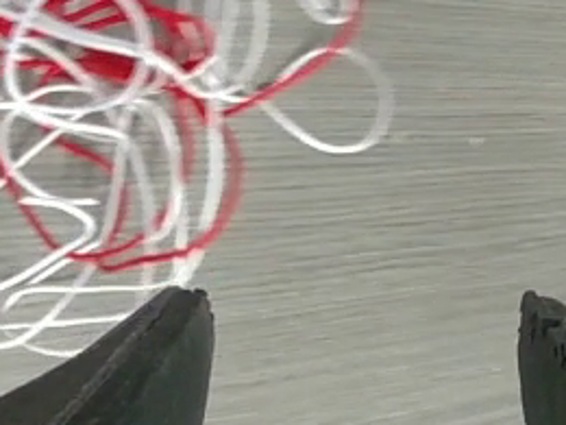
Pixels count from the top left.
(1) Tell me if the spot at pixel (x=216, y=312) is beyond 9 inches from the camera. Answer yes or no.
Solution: yes
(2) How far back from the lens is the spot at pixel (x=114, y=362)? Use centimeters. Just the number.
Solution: 10.8
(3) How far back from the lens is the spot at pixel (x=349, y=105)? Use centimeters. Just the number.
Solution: 27.7
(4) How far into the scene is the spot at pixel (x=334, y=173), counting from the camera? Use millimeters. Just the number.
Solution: 289
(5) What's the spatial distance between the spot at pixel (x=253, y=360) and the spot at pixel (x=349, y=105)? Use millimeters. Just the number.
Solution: 102
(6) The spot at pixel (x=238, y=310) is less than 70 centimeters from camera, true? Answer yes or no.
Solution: yes
